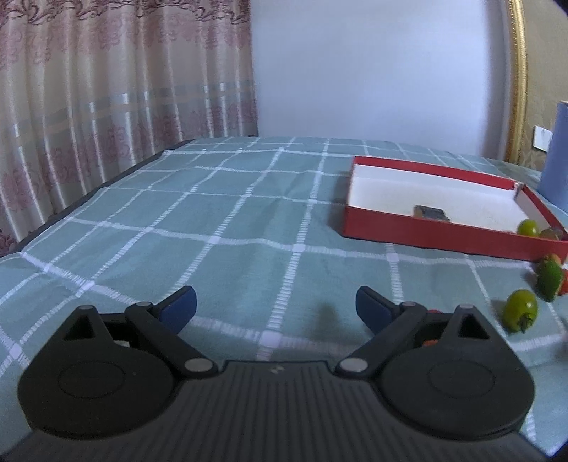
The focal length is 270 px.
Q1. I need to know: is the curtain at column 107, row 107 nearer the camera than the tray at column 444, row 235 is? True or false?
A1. False

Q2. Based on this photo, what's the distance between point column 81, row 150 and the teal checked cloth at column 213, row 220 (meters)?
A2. About 0.675 meters

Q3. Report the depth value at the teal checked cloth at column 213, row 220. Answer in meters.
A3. About 0.296 meters

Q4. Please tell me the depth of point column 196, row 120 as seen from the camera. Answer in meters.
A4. About 0.964 meters

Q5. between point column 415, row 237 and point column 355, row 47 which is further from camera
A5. Point column 355, row 47

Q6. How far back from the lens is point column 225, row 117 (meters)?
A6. About 1.196 meters

